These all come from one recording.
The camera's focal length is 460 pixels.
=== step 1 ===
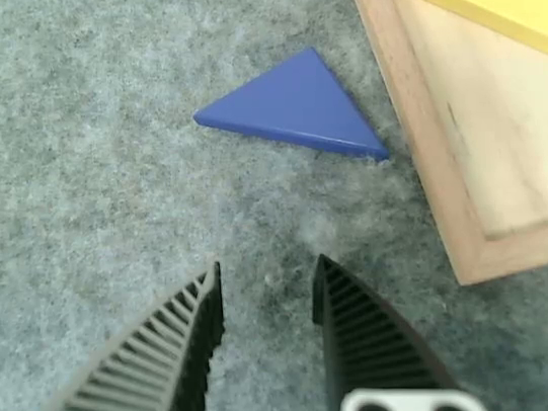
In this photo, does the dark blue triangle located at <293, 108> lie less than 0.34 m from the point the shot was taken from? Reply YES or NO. YES
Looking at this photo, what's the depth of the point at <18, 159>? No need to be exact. 0.18 m
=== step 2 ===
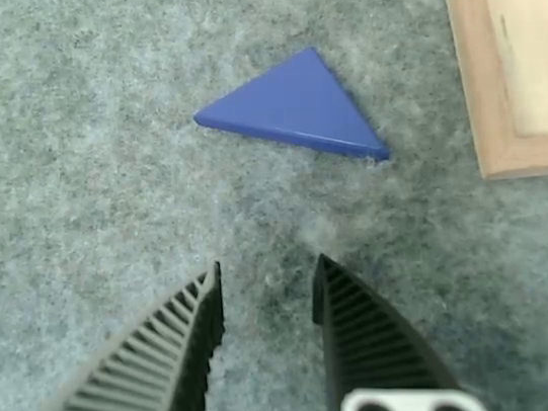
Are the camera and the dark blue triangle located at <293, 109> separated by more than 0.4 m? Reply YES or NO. NO
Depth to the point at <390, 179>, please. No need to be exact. 0.16 m
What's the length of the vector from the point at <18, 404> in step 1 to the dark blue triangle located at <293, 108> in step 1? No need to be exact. 0.14 m
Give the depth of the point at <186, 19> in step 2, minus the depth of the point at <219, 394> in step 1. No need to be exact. 0.03 m
